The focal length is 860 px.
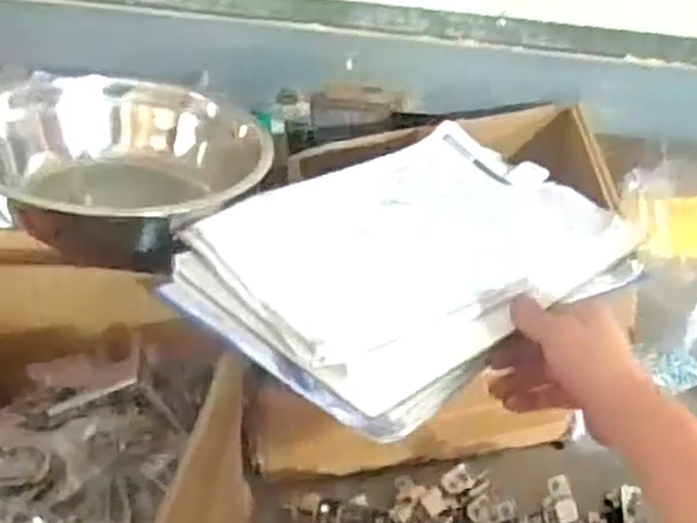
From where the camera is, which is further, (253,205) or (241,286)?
(253,205)

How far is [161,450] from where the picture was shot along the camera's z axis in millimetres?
578

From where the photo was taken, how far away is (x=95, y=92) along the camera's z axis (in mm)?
772

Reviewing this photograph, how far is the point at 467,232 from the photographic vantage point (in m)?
0.712

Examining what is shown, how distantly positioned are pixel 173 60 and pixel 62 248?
27.7 centimetres

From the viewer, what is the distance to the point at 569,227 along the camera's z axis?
2.272 ft

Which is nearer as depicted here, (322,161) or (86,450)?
(86,450)

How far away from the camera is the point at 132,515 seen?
54.4 centimetres

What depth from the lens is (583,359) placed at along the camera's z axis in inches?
21.03

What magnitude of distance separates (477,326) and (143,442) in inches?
9.27

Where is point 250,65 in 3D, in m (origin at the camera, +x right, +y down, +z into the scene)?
(-0.099, -0.203, 0.906)

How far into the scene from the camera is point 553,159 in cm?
86.9

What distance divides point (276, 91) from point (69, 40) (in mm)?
219

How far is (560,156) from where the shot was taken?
2.837 ft

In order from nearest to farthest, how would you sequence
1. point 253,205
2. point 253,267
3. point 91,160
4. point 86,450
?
point 86,450
point 253,267
point 253,205
point 91,160

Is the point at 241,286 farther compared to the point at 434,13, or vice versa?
the point at 434,13

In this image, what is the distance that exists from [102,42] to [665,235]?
0.631 meters

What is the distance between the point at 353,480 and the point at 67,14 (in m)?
0.554

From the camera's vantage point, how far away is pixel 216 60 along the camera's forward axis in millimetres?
909

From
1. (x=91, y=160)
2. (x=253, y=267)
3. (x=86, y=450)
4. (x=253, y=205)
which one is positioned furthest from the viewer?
(x=91, y=160)

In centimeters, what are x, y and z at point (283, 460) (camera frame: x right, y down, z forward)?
(-5.6, 17.6, 76.7)

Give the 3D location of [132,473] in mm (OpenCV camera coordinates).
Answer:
(-138, 137, 566)

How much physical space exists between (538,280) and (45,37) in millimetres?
590
